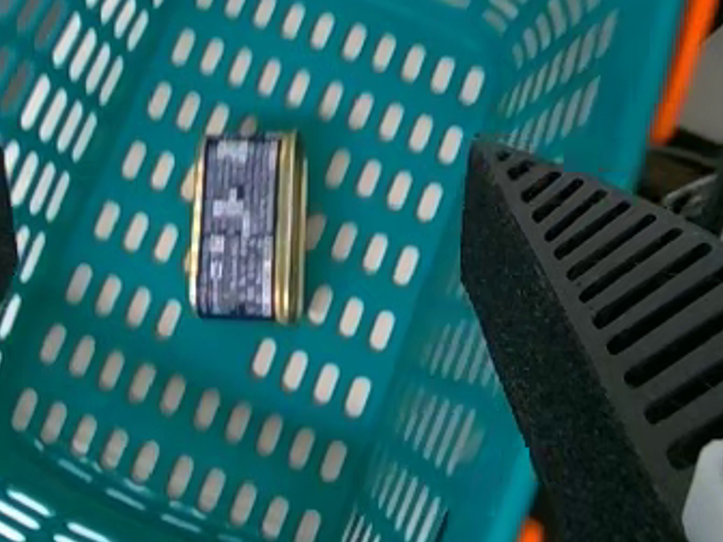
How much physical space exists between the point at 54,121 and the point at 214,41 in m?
0.116

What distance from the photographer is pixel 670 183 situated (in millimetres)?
283

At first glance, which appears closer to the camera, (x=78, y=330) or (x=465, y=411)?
(x=465, y=411)

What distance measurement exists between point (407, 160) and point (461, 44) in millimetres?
75

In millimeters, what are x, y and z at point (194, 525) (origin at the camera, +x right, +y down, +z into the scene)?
(-89, 133, 456)

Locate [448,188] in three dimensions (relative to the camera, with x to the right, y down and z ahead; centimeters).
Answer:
(4.8, -4.7, 47.3)

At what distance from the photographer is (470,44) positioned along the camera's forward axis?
0.474m

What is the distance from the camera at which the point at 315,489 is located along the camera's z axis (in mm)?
460

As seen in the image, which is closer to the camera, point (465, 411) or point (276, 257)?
point (465, 411)

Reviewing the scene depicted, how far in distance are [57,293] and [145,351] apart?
6.0 cm

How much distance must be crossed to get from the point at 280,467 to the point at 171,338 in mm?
90

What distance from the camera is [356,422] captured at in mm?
462

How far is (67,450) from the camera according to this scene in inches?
18.00

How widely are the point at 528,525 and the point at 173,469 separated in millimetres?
250

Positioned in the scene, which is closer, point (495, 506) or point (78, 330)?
point (495, 506)

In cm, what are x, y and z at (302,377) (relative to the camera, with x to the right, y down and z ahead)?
(-3.3, 5.6, 46.2)

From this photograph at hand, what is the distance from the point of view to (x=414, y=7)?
0.470 m

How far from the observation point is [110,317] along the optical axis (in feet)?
1.513

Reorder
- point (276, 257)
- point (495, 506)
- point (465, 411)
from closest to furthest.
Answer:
1. point (495, 506)
2. point (465, 411)
3. point (276, 257)

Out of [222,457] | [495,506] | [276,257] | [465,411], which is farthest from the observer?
[222,457]

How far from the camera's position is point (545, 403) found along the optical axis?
0.106m

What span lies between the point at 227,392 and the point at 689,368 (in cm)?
39.1

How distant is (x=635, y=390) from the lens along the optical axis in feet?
0.286
